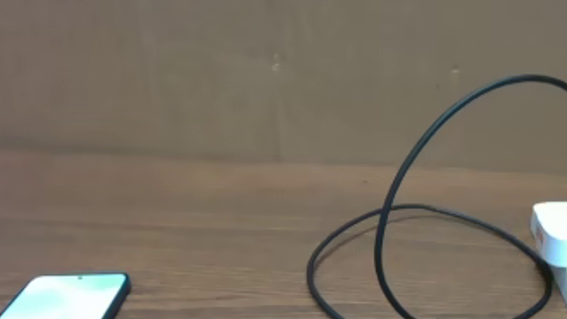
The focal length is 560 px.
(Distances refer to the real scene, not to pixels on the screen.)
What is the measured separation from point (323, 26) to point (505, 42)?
18.6 centimetres

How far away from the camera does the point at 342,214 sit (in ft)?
1.719

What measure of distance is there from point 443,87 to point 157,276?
1.097 feet

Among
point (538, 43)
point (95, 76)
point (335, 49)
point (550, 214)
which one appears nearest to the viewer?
point (550, 214)

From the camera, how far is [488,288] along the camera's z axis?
39.7 centimetres

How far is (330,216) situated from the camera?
1.713 feet

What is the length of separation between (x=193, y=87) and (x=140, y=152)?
11.4 centimetres

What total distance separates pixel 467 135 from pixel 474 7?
0.133m

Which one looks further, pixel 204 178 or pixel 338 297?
pixel 204 178

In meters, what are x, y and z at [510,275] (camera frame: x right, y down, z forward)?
(0.177, 0.090, 0.410)

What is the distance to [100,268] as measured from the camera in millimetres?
474

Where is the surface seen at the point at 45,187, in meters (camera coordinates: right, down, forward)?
(-0.243, 0.030, 0.628)

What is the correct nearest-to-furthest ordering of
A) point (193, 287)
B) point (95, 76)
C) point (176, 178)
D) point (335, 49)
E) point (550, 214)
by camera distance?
point (550, 214) → point (193, 287) → point (335, 49) → point (176, 178) → point (95, 76)

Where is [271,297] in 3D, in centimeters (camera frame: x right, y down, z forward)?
(-0.8, 10.2, 41.4)

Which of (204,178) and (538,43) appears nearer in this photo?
(538,43)

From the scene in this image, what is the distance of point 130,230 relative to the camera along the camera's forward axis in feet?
1.735

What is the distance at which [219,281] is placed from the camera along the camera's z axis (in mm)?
440

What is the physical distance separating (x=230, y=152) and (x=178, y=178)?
0.072 metres

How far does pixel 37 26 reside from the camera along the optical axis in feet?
2.217

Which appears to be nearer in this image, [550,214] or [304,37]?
[550,214]

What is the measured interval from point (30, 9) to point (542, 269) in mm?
594

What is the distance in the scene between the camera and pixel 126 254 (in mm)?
491

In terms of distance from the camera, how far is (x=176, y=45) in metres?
0.637
